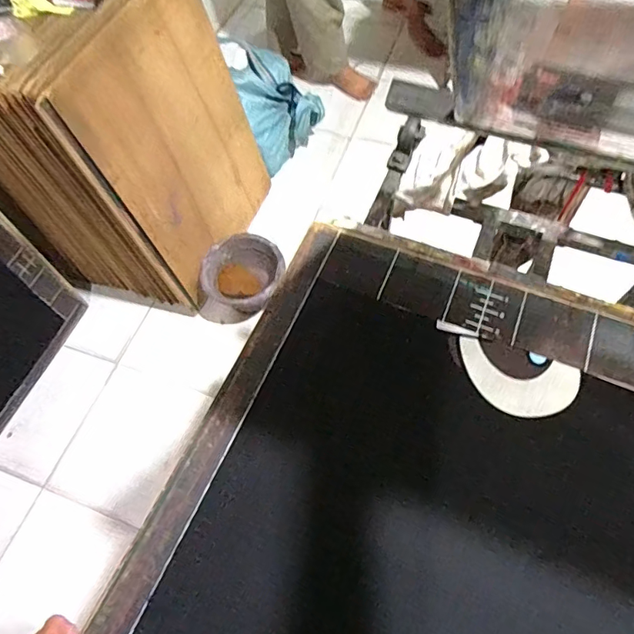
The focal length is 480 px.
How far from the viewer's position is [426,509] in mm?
579

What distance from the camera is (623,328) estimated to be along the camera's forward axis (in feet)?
2.242

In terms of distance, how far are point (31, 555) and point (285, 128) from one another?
1611mm

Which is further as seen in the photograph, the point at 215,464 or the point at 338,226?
the point at 338,226

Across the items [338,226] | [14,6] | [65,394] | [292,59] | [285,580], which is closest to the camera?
[285,580]

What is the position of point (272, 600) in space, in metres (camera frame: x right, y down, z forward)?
(-0.051, 0.324, 0.552)

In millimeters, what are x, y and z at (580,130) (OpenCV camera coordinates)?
(314, -223, 574)

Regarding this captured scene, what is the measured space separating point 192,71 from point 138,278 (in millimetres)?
669

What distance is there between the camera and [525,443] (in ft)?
2.029

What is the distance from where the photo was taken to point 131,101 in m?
1.147

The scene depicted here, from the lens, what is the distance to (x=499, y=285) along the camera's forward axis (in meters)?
0.726

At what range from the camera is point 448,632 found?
52.7 cm

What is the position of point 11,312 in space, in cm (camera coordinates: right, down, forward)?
(-90.5, -1.4, 142.5)

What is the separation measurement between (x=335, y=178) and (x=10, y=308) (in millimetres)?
1214

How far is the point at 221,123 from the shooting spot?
1.515 m

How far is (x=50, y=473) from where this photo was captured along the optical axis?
1.414 m

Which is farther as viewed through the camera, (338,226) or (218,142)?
(218,142)

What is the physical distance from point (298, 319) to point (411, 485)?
0.276m

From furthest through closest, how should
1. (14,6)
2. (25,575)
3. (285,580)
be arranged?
(25,575)
(14,6)
(285,580)

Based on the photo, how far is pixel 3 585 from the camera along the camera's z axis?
1.281 metres

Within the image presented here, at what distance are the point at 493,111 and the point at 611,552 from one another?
0.532 m

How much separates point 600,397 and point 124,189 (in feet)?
3.613

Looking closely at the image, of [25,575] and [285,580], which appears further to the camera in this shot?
[25,575]
